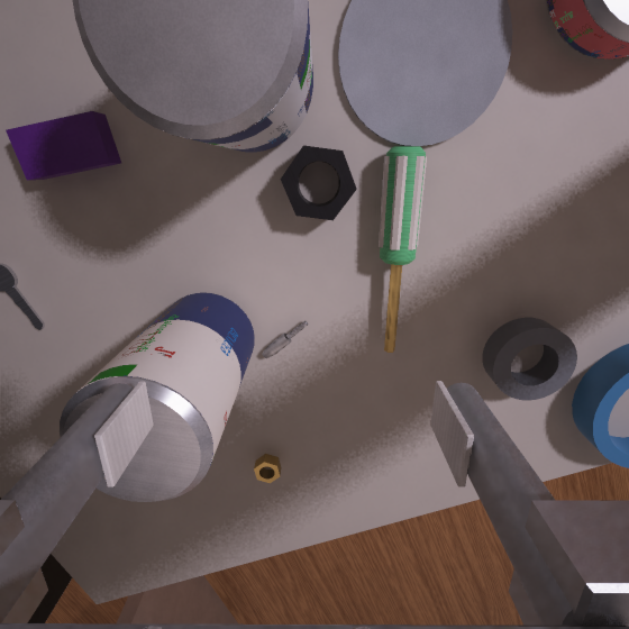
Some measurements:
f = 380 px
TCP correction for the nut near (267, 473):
Left 3.1cm, down 15.3cm.
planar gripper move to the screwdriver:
Right 5.8cm, up 5.3cm.
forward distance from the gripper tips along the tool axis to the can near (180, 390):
1.5cm.
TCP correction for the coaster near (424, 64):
Right 6.9cm, up 13.6cm.
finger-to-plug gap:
12.7cm.
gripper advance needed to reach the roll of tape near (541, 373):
11.8cm.
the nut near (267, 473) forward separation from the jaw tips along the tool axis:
12.6cm.
